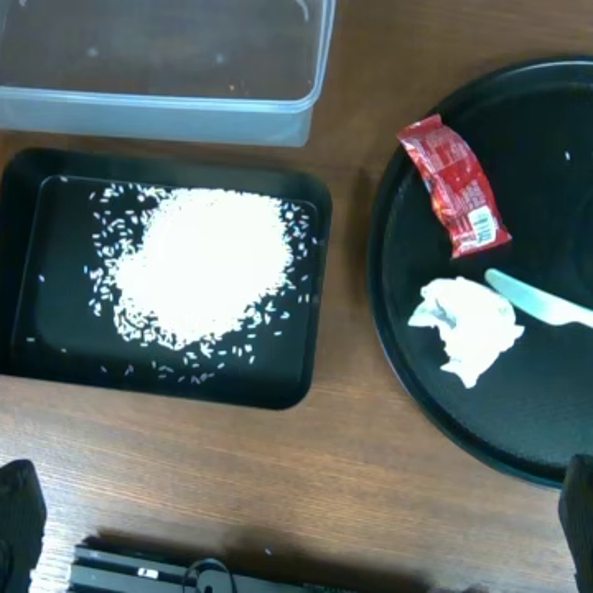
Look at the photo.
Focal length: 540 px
If the picture stays fixed, which way must the frame move to put the red sauce packet at (442,155) in the centre, left or right?
(A) right
(B) left
(A) right
Rotating the picture 90 degrees counterclockwise, which would sit farther right, the red sauce packet at (442,155) or the white tissue?
(A) the white tissue
(B) the red sauce packet
(A) the white tissue
In image coordinates where y increases downward, which object has the bigger y value: the white tissue or the red sauce packet at (442,155)?
(A) the red sauce packet
(B) the white tissue
(B) the white tissue
Would someone who claims the white tissue lies right of the image centre be mistaken?
(A) yes
(B) no
(B) no
